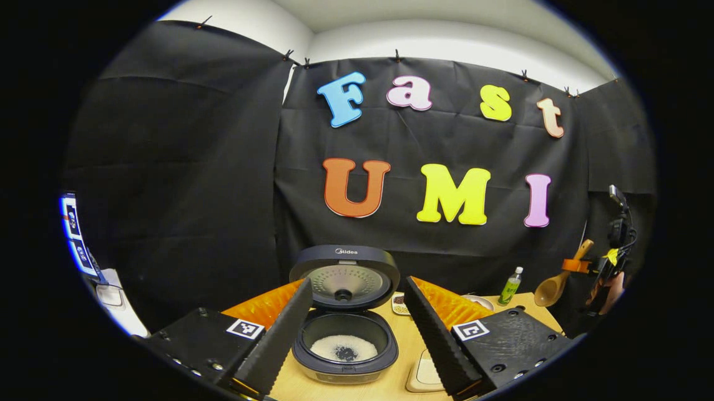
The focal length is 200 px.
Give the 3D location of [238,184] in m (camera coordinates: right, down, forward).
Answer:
(-0.535, -0.079, 0.778)

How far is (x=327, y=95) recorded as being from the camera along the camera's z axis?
0.90 m

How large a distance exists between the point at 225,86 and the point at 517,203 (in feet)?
4.72

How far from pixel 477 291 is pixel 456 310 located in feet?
3.14

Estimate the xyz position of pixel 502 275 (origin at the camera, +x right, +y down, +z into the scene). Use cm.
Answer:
(69.9, 42.2, 71.0)

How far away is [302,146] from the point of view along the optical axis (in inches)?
37.09

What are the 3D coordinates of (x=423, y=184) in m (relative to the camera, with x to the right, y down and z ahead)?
(0.286, -0.076, 0.822)

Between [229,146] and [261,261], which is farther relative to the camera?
[261,261]

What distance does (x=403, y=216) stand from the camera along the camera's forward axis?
0.84 metres

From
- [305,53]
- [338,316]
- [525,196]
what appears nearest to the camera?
[338,316]

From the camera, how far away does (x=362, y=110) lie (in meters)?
0.87

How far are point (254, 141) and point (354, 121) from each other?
0.49 m

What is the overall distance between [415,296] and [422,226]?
2.467 feet

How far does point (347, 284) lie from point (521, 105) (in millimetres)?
1151

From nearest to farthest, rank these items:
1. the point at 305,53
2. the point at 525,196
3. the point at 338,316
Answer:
the point at 338,316 < the point at 525,196 < the point at 305,53

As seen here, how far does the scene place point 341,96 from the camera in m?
0.88

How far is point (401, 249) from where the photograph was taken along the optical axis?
2.756 ft

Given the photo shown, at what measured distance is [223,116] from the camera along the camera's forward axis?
25.30 inches

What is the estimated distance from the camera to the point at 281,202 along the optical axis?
986mm

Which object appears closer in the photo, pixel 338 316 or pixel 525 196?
pixel 338 316

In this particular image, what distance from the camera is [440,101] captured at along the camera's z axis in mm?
770

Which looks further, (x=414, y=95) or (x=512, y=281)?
(x=414, y=95)

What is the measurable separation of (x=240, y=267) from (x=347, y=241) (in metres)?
0.56
